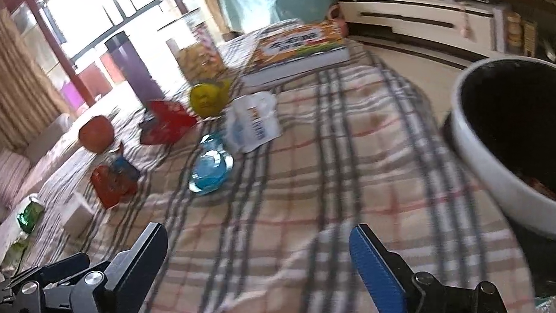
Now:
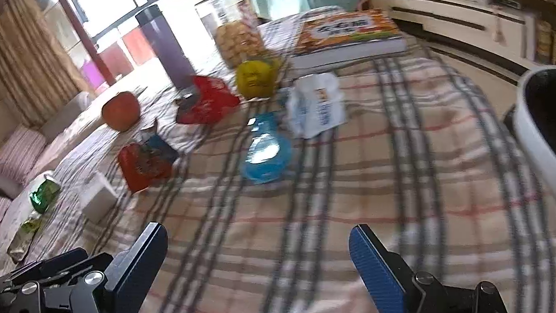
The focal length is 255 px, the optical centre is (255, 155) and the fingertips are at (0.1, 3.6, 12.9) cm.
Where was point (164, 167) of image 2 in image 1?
[130, 185]
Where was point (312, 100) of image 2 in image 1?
[246, 118]
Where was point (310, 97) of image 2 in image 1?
[244, 116]
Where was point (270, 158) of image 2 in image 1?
[212, 173]
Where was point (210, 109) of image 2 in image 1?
[169, 130]
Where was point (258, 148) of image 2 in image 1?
[203, 164]
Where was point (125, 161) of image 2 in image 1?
[98, 180]
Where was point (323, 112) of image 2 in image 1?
[258, 128]
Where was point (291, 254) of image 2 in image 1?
[225, 253]
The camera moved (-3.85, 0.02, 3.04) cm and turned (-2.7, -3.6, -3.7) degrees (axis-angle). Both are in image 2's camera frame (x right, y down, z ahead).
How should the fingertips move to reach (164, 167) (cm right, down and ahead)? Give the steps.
Same point in image 1: (130, 185)
Lens distortion: too large to triangulate
Depth ≈ 27.8 cm
Right of the camera ≈ -10.3 cm
Down from the camera ≈ 1.4 cm
Offset = (right, down, depth) - fingertips = (-10.3, 1.4, 27.8) - (0.1, 3.6, 12.9) = (-10.4, -2.2, 14.9) cm
Between the fingers? no
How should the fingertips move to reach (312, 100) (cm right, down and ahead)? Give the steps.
Same point in image 1: (246, 118)
Lens distortion: small
Without the rotation = (246, 118) rotated by (2.7, 3.6, 3.7) degrees = (265, 106)
Disparity in x = 265 - 312 = -47 px
Pixels from centre = 265 - 255 = 10 px
Depth = (focal length · move right - pixels from centre · move ahead) / disparity = (255 · (-3.85) - 10 · 3.04) / (-47) = (-981.75 - 30.4) / (-47) = -1012.15 / (-47) = 21.5 cm
Right of the camera ≈ 5.0 cm
Down from the camera ≈ -4.8 cm
Offset = (right, down, depth) - fingertips = (5.0, -4.8, 21.5) - (0.1, 3.6, 12.9) = (4.9, -8.4, 8.6) cm
Between the fingers? no
